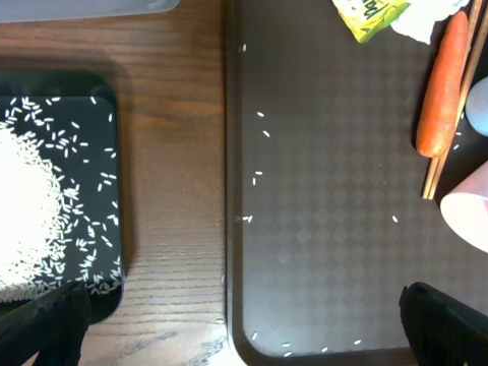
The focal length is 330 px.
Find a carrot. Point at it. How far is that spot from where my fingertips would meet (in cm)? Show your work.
Where the fingertips would meet: at (245, 300), depth ≈ 9.5 cm
Carrot: at (436, 125), depth ≈ 28.8 cm
Forward = object depth − fingertip depth = 28.8 − 9.5 = 19.3 cm
Right of the fingertips ≈ 16.6 cm
Down from the fingertips ≈ -8.5 cm
Straight-line distance = √(forward² + right² + down²) = √(19.3² + 16.6² + (-8.5)²) = 26.8 cm
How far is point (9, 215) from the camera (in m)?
0.26
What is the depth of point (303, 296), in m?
0.30
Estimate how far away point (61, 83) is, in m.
0.27
